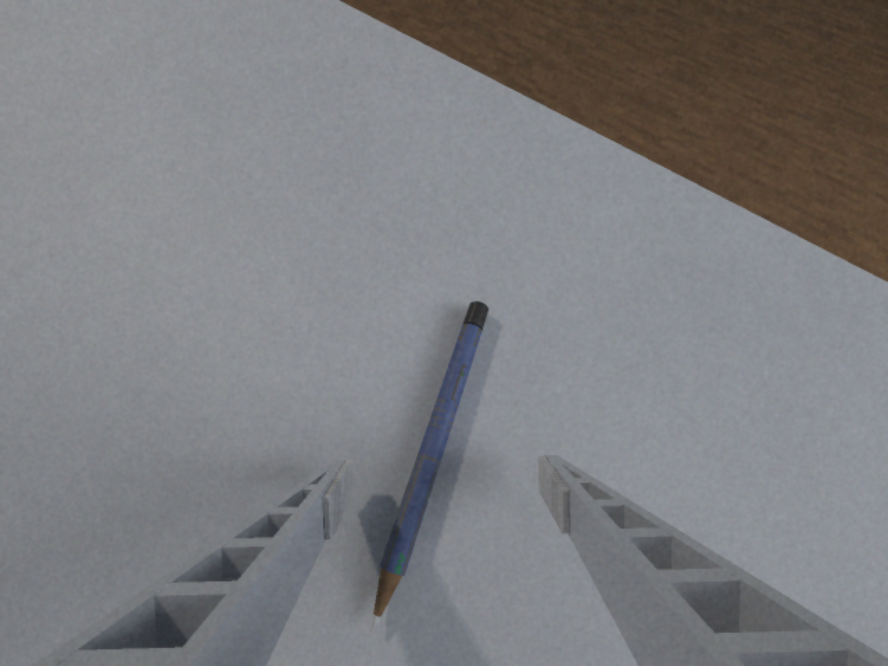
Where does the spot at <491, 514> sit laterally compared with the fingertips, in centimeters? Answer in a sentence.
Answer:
Measured sideways from the fingers, the position of the spot at <491, 514> is 1.7 centimeters to the right.
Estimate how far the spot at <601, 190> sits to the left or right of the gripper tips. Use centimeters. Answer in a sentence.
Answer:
The left/right displacement of the spot at <601, 190> relative to the tool tip is 8.9 centimeters to the right.
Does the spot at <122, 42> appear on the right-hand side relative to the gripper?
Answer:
Nope
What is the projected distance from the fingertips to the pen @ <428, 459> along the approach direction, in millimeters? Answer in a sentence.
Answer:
For the fingertips to be even with the pen @ <428, 459>, the arm must advance 5 millimeters.
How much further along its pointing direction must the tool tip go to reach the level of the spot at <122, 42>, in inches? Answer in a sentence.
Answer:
Counting only the direction the gripper points, the spot at <122, 42> is ahead of the jaw tips by 4.9 inches.
